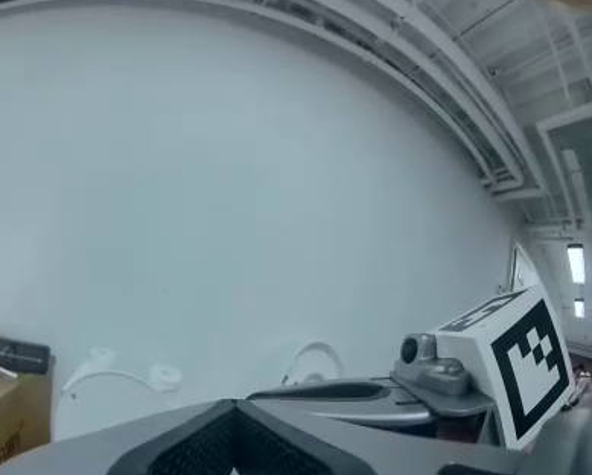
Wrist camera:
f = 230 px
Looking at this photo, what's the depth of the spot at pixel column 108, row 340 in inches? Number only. 24.0
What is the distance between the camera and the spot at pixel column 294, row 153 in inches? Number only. 42.1
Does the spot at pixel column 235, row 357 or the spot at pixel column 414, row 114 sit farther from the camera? spot at pixel column 414, row 114
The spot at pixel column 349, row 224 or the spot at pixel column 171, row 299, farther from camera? spot at pixel column 349, row 224
